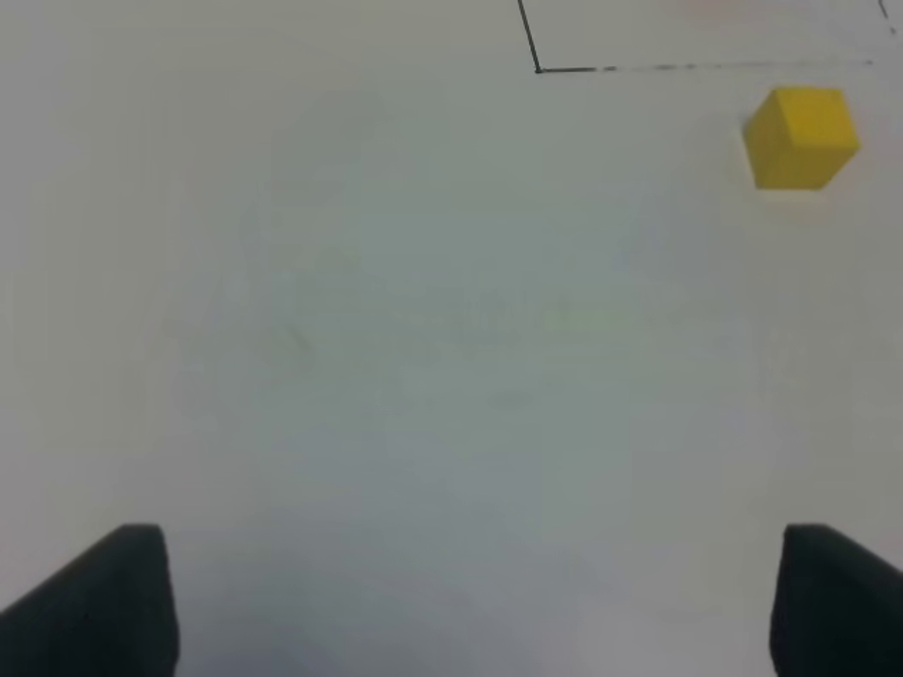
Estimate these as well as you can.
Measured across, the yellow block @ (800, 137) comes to 2.3 in.
